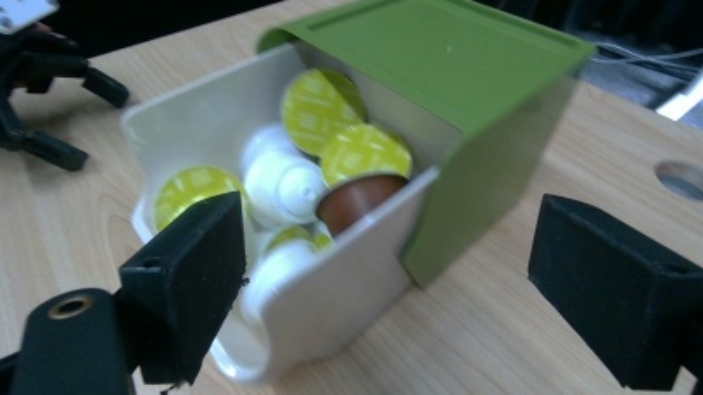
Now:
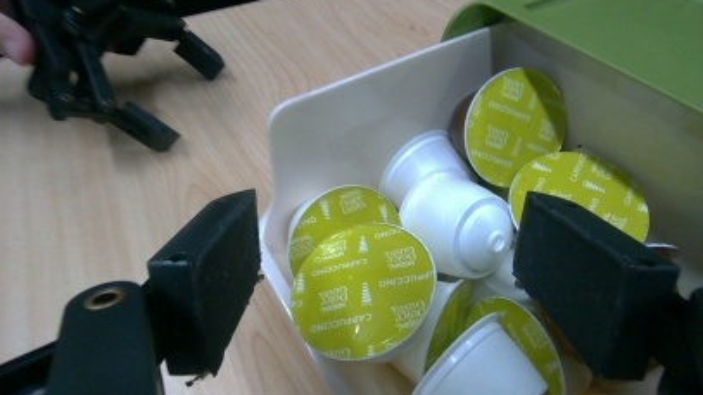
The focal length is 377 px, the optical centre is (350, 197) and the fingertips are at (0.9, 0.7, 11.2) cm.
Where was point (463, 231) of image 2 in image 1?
[281, 188]
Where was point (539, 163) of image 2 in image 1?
[342, 135]
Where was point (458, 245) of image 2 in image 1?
[279, 198]
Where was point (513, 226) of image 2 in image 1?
[322, 182]
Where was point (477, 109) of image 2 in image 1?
[288, 101]
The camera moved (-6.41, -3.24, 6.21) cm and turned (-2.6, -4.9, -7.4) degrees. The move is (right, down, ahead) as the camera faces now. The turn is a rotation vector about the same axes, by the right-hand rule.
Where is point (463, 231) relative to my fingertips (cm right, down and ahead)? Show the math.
In image 1: (281, 188)
Lens distortion: small
With the camera's turn undone = (281, 188) rotated by (2.6, 4.9, 7.4) degrees = (316, 164)
Parallax in x = 316 - 463 = -147 px
Pixels from centre = 316 - 350 = -34 px
Depth = (focal length * move right - pixels from centre * move ahead) / parallax = (377 * (-6.41) - (-34) * 6.21) / (-147) = (-2416.57 - (-211.14)) / (-147) = -2205.43 / (-147) = 15.0 cm
Right of the camera = (x - centre x) * depth / focal length = (463 - 350) * 15.0 / 377 = 4.5 cm
Down from the camera = (y - centre y) * depth / focal length = (231 - 197) * 15.0 / 377 = 1.4 cm
From the fingertips = (right, down, depth) - fingertips = (4.5, 1.4, 15.0) - (0.9, 0.7, 11.2) = (3.6, 0.7, 3.8) cm
Between the fingers? no
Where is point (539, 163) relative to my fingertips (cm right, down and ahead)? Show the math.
In image 1: (342, 135)
Lens distortion: small
With the camera's turn undone = (342, 135) rotated by (2.6, 4.9, 7.4) degrees = (384, 119)
Parallax in x = 384 - 539 = -155 px
Pixels from centre = 384 - 350 = 34 px
Depth = (focal length * move right - pixels from centre * move ahead) / parallax = (377 * (-6.41) - 34 * 6.21) / (-155) = (-2416.57 - 211.14) / (-155) = -2627.71 / (-155) = 17.0 cm
Right of the camera = (x - centre x) * depth / focal length = (539 - 350) * 17.0 / 377 = 8.5 cm
Down from the camera = (y - centre y) * depth / focal length = (163 - 197) * 17.0 / 377 = -1.5 cm
From the fingertips = (right, down, depth) - fingertips = (8.5, -1.5, 17.0) - (0.9, 0.7, 11.2) = (7.6, -2.2, 5.8) cm
Between the fingers? no
